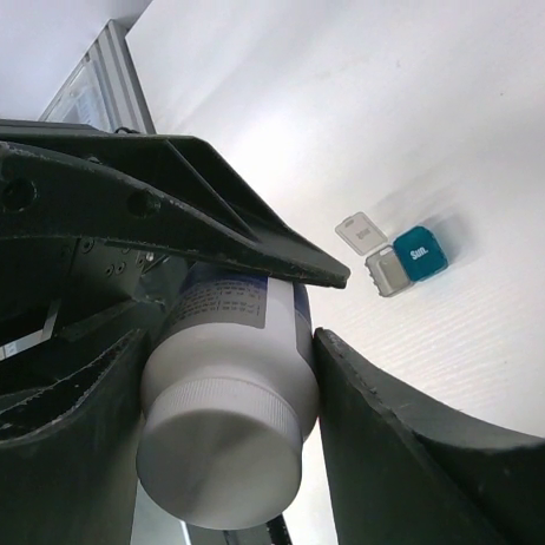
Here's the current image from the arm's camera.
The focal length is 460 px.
The off-center distance of the teal cube near (420, 253) from the gripper centerline is 146 millimeters to the right.
The off-center distance of the white bottle near (225, 402) from the gripper centerline is 1 millimeter to the left.
The distance between the lens and the white bottle near (225, 402) is 100 millimeters.
